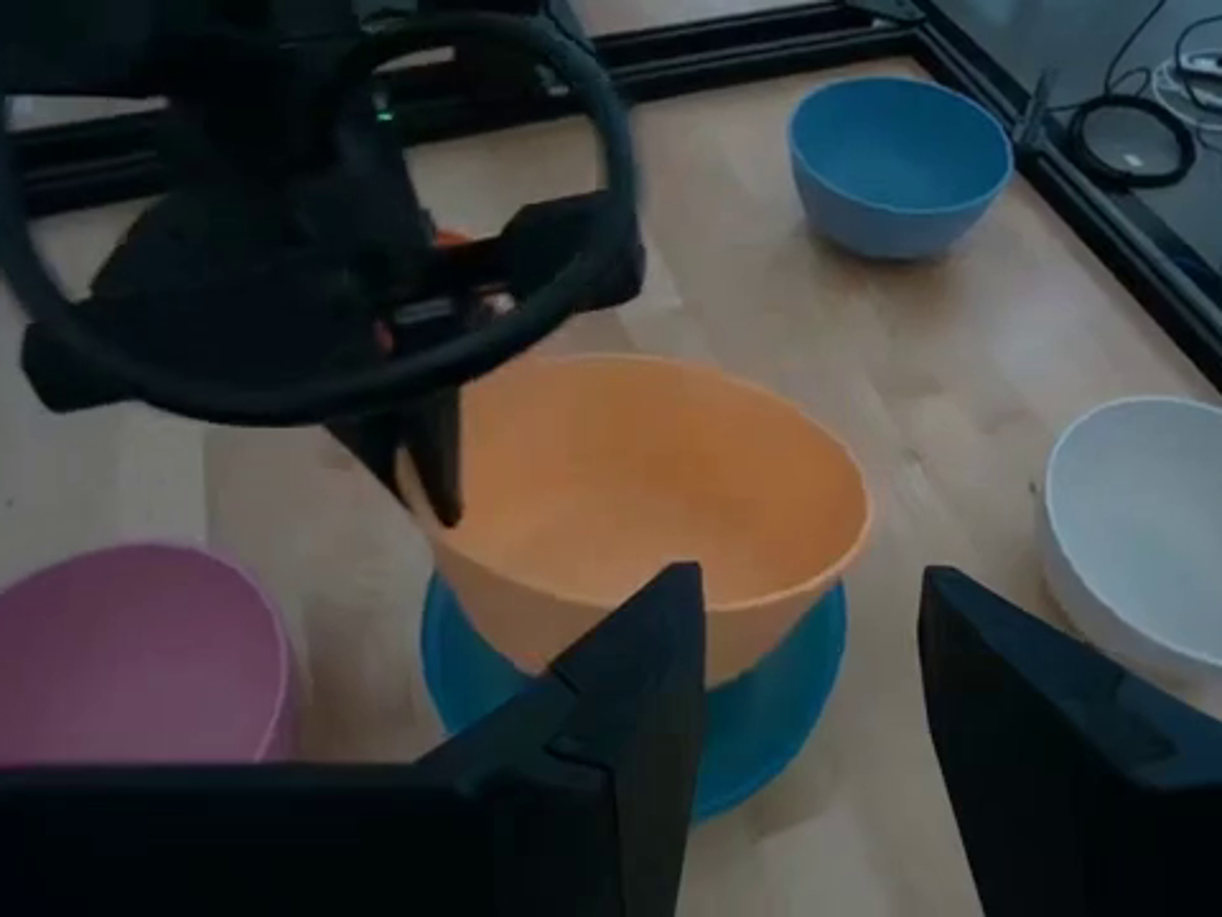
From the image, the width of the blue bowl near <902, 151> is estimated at 14.7 cm.
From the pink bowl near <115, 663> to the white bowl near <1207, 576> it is 54.5 cm.
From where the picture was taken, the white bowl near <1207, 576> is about 44.5 cm away.
